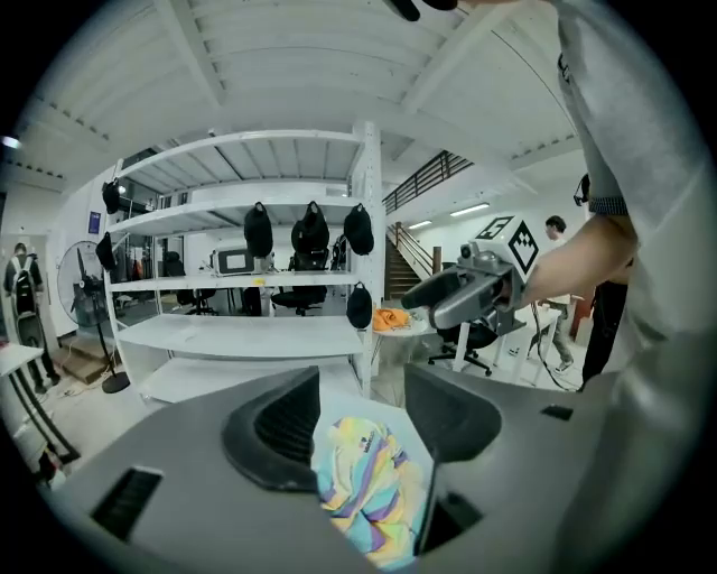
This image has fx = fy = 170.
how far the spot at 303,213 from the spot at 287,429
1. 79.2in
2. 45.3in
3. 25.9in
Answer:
2. 45.3in
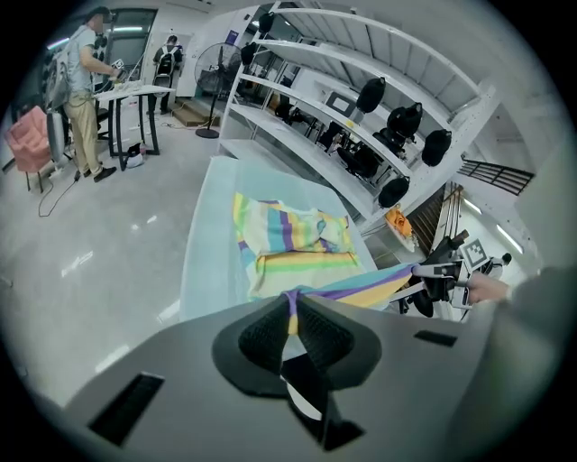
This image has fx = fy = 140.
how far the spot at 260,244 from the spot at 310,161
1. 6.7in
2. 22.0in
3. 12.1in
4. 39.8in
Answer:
4. 39.8in
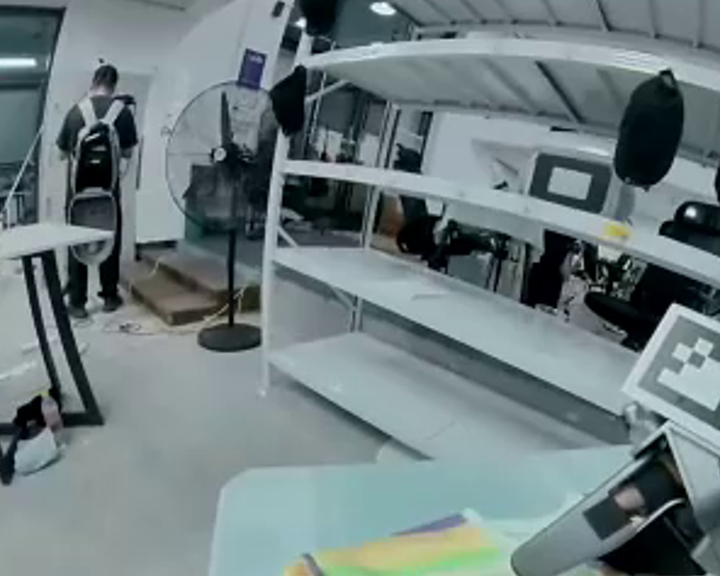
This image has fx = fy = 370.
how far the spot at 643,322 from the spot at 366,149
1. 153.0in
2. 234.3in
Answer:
2. 234.3in
